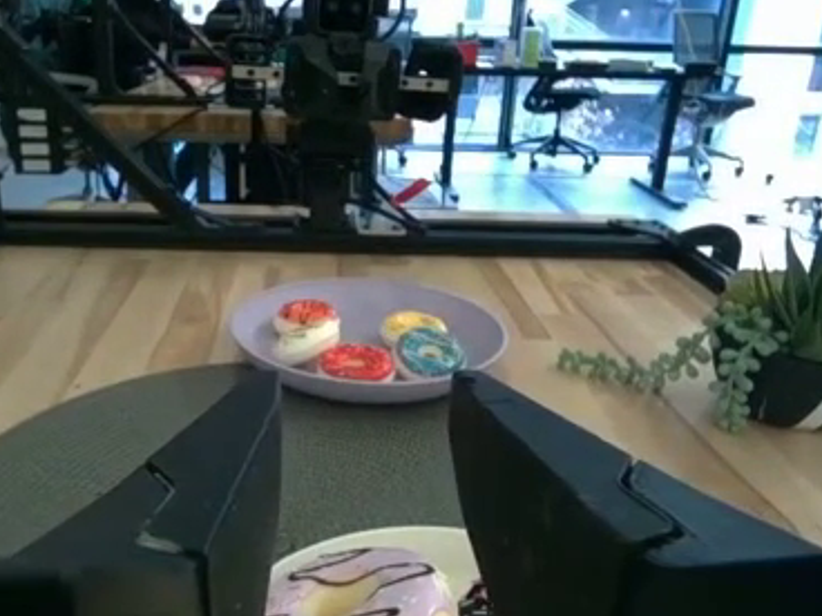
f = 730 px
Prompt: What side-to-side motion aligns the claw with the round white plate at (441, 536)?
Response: 5 centimetres to the right

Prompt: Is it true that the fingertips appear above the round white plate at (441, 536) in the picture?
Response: yes

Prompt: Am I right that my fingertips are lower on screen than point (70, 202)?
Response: yes

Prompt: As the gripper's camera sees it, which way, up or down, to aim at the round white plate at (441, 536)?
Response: down

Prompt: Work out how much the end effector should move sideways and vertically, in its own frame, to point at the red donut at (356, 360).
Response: 2 centimetres to the right / 16 centimetres down

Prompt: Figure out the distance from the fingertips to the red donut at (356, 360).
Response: about 37 centimetres

